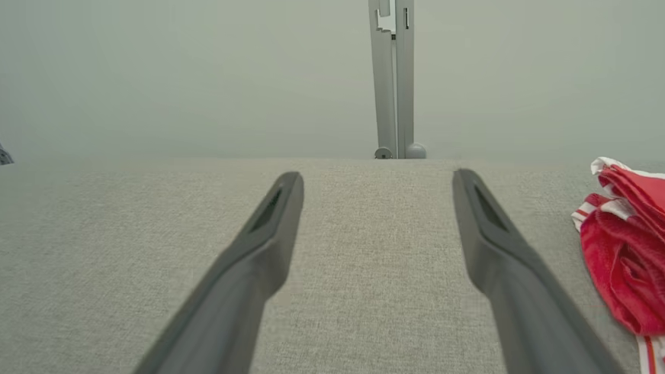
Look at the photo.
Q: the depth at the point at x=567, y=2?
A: around 0.546 meters
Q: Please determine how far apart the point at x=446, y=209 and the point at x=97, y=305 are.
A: around 0.294 meters
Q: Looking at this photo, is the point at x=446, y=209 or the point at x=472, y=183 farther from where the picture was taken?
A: the point at x=446, y=209
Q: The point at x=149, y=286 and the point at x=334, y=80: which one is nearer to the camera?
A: the point at x=149, y=286
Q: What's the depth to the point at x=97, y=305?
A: around 0.301 meters
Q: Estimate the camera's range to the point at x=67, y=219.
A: around 0.411 meters
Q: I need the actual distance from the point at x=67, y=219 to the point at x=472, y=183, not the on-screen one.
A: around 0.442 meters
